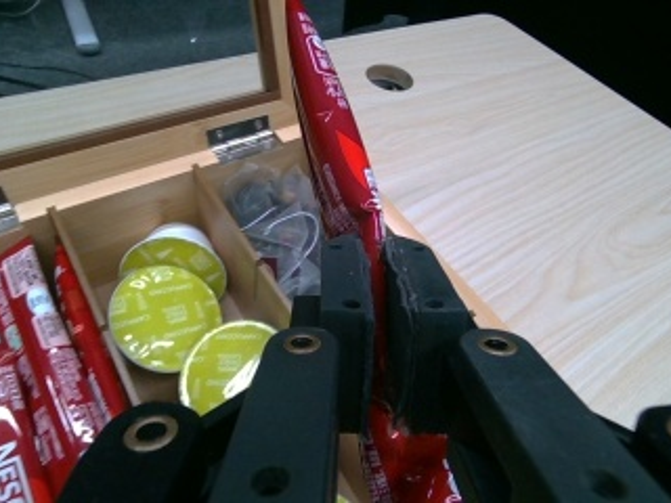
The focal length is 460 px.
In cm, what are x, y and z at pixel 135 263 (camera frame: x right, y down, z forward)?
(-10.1, 0.6, 22.8)

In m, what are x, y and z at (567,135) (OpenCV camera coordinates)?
(0.232, -0.117, 0.455)

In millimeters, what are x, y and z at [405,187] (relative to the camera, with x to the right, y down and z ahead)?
(57, -52, 368)

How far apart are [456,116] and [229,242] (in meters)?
0.30

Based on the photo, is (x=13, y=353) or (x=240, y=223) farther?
(x=240, y=223)

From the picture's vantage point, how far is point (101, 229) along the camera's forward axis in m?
0.23

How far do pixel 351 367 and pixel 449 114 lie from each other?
0.41 metres

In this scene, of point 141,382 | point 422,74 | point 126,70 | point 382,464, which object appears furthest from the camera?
point 126,70

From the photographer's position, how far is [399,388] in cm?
8.4

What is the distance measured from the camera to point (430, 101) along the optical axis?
17.88 inches

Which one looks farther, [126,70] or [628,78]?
[126,70]

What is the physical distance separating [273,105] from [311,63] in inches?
5.65

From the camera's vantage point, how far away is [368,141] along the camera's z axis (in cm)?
39.9

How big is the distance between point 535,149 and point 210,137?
317 millimetres

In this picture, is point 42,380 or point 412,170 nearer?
point 42,380

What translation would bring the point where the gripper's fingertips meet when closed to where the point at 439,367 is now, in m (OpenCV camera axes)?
(0.009, 0.013, -0.034)

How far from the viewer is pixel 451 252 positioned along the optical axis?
33.1 centimetres

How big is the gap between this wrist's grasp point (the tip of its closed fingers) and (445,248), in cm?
23.1

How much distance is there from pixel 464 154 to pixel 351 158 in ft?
1.05

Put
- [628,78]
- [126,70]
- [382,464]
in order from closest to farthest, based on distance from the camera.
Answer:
1. [382,464]
2. [628,78]
3. [126,70]

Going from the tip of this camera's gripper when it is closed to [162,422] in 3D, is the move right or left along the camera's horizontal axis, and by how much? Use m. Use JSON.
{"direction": "left", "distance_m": 0.032}

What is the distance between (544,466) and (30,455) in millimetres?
169

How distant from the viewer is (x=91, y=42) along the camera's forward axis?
1537 millimetres

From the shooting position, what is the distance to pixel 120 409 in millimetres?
166

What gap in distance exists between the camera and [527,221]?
36.5 cm

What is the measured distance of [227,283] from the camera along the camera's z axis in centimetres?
25.9

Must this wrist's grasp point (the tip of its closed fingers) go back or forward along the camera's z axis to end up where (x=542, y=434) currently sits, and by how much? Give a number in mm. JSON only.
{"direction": "back", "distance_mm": 59}
